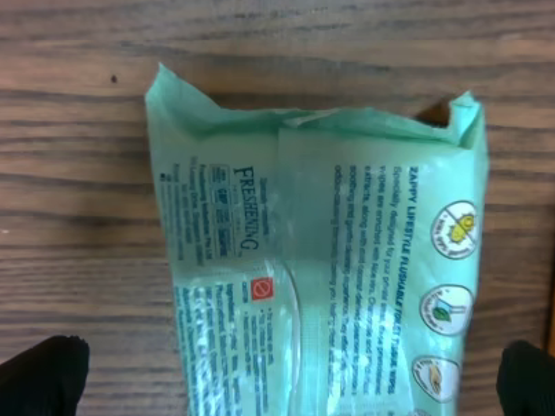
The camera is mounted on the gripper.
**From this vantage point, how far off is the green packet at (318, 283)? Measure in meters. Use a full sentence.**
The green packet at (318, 283) sits 0.102 m from the camera.

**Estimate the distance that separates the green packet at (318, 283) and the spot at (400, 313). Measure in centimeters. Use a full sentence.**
The 3D distance between the green packet at (318, 283) and the spot at (400, 313) comes to 2.0 cm.

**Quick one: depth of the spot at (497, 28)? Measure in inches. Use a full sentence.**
In camera coordinates, the spot at (497, 28) has a depth of 4.4 in.

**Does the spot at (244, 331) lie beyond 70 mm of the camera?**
yes

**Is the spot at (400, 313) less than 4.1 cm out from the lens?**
no

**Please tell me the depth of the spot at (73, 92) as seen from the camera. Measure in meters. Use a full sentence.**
In camera coordinates, the spot at (73, 92) has a depth of 0.114 m.

